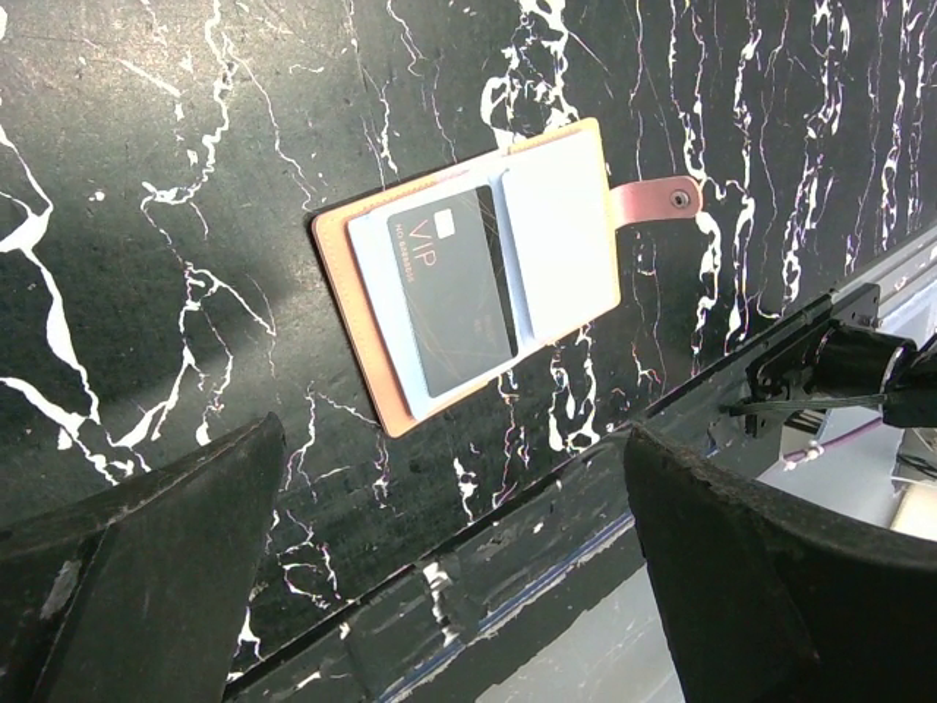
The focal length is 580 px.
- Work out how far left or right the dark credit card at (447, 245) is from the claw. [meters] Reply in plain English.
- The TCP must translate sideways to align with the dark credit card at (447, 245), by 0.004 m to the left.
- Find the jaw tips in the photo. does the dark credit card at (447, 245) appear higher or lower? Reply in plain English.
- The dark credit card at (447, 245) is higher in the photo.
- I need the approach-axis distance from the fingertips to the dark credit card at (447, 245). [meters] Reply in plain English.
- To be level with the dark credit card at (447, 245), the gripper must still advance 0.114 m.
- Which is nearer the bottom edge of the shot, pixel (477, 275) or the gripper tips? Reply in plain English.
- The gripper tips are closer to the bottom edge than pixel (477, 275).
